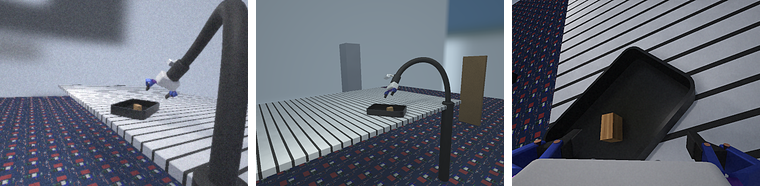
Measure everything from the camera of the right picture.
Operator: The block at (611, 127) is it farther from camera than the tray at (632, 98)? Yes or no?
Robot: no
Operator: Say which is more distant from the camera: point (588, 2) or point (717, 14).
Robot: That would be point (588, 2).
Operator: Is it the case that point (725, 130) is closer to the camera than point (633, 117)? Yes or no?
Robot: yes
Operator: I'd like the distance from the camera to point (647, 141). I need it in cm.
Robot: Around 18.6 centimetres.
Operator: Which one's further back, point (717, 106) or point (618, 43)?
Robot: The farther one is point (618, 43).
Operator: What's the distance between the block at (611, 127) and the tray at (632, 98) in cm?
Robot: Around 7.2 centimetres, point to point.
